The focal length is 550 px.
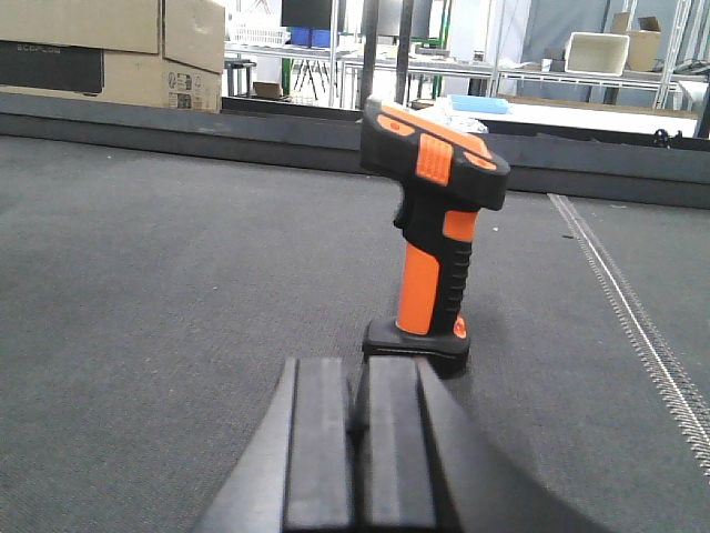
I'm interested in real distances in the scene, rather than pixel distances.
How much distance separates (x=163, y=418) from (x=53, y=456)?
6.0cm

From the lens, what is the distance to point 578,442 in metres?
0.34

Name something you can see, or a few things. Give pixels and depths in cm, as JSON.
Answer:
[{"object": "scanner gun", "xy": [434, 232], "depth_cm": 36.0}]

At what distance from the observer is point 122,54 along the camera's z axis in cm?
95.3

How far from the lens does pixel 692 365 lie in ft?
1.39

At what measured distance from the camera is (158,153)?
971 mm

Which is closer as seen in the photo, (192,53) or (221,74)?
(192,53)

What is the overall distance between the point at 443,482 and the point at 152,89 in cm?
101.1

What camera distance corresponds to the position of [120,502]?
273mm

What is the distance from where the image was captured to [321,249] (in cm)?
60.0

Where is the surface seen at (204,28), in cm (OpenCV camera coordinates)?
(-29.0, -43.6, 107.8)

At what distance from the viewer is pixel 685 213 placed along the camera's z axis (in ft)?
2.61

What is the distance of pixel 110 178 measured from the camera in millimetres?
813

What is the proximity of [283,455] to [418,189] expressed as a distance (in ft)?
0.89

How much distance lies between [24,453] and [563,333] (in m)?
0.39

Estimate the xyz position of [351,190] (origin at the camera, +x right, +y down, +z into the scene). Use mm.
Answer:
(-2, -90, 822)

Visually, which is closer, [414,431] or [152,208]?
[414,431]

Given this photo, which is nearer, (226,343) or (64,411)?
(64,411)
